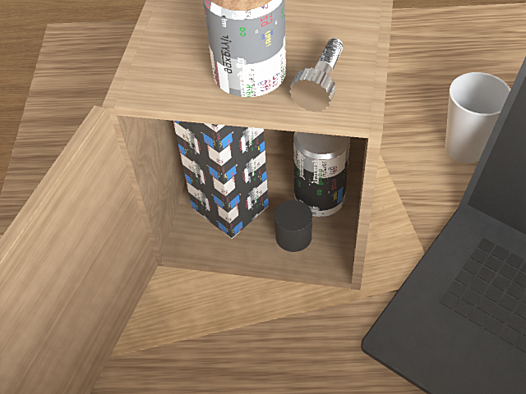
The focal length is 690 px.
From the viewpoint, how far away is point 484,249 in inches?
33.19

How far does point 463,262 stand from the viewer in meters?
0.834

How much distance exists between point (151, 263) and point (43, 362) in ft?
0.719

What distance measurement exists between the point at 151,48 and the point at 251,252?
0.293 m

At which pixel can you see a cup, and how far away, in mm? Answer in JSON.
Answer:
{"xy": [468, 124], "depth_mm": 873}

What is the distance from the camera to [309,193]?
842mm

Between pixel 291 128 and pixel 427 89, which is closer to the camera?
pixel 291 128

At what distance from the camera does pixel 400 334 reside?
0.781 meters

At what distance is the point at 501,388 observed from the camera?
73.8 cm

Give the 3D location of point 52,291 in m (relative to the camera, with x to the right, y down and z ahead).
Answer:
(-0.191, 0.086, 0.624)

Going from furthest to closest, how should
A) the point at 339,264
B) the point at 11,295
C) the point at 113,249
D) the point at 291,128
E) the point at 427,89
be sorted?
1. the point at 427,89
2. the point at 339,264
3. the point at 113,249
4. the point at 291,128
5. the point at 11,295

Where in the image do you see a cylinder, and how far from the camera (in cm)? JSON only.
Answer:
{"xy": [293, 226], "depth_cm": 81.8}

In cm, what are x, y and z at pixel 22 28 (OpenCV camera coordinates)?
(-78.6, -55.2, 224.7)

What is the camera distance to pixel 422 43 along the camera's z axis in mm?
1093

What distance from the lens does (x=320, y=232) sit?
86.7 centimetres

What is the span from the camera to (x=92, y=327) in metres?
0.724

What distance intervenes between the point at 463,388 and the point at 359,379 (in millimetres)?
112

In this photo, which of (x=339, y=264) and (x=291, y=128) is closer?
(x=291, y=128)

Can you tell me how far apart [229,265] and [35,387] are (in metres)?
0.281
